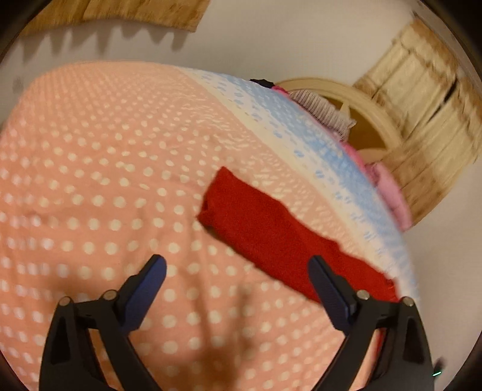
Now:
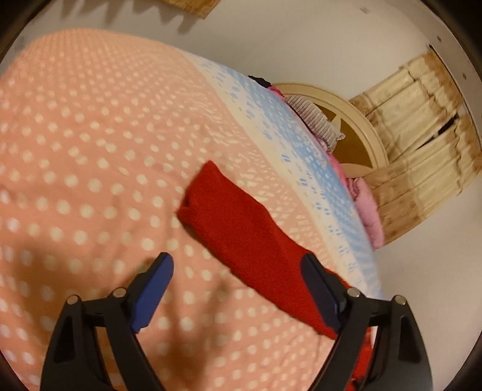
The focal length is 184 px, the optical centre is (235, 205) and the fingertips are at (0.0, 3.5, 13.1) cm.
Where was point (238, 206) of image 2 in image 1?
[255, 205]
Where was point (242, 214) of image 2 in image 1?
[260, 211]
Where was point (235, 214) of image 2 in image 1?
[253, 213]
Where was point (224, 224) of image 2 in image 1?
[243, 222]
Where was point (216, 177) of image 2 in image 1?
[231, 181]
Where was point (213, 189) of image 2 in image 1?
[229, 192]
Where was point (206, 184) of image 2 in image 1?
[222, 188]
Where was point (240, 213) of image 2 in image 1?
[258, 211]
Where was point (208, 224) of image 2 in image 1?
[228, 224]
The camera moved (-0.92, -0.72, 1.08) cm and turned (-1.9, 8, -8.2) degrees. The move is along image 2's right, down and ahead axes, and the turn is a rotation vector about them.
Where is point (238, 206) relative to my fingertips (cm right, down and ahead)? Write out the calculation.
In image 1: (255, 205)
Lens distortion: small
Corrected for the turn = (255, 205) rotated by (1.9, -8, 8.2) degrees = (230, 200)
Shift in x = 230 - 238 = -8 px, too small to triangulate
Depth ~ 20.0 cm
Right of the camera = (x - centre x) * depth / focal length = (238 - 235) * 20.0 / 184 = 0.3 cm
Down from the camera = (y - centre y) * depth / focal length = (206 - 205) * 20.0 / 184 = 0.1 cm
Offset = (right, down, depth) - fingertips = (0.3, 0.1, 20.0) - (0.0, 3.5, 13.1) = (0.3, -3.4, 6.9) cm
Would the fingertips close on that exact spot? no
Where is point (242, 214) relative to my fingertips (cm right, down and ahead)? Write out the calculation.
In image 1: (260, 211)
Lens distortion: small
Corrected for the turn = (260, 211) rotated by (1.9, -8, 8.2) degrees = (234, 207)
Shift in x = 234 - 242 = -8 px, too small to triangulate
Depth ~ 19.9 cm
Right of the camera = (x - centre x) * depth / focal length = (242 - 235) * 19.9 / 184 = 0.8 cm
Down from the camera = (y - centre y) * depth / focal length = (214 - 205) * 19.9 / 184 = 1.0 cm
Offset = (right, down, depth) - fingertips = (0.8, 1.0, 19.9) - (0.0, 3.5, 13.1) = (0.8, -2.5, 6.8) cm
Would the fingertips close on that exact spot? no
